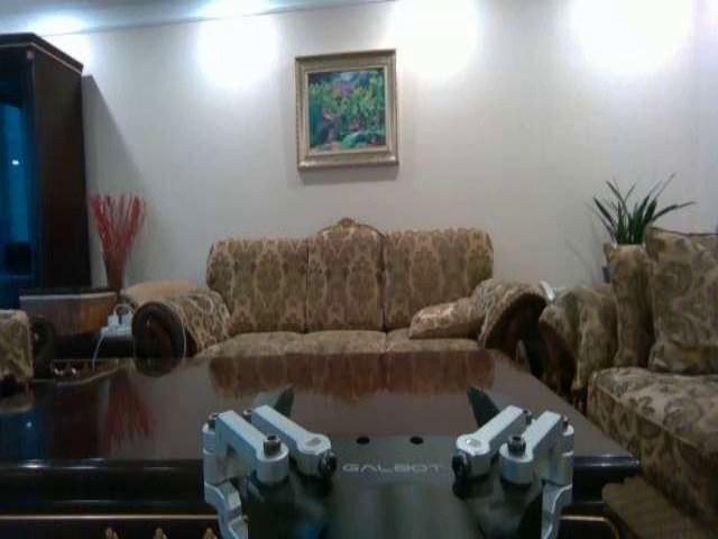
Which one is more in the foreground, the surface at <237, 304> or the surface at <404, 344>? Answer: The surface at <404, 344>.
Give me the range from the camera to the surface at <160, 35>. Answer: 2.90 m.
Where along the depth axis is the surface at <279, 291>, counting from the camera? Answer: 2.54 m.
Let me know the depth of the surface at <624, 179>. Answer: 2.69 m.
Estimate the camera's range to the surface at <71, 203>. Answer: 2.82 m.
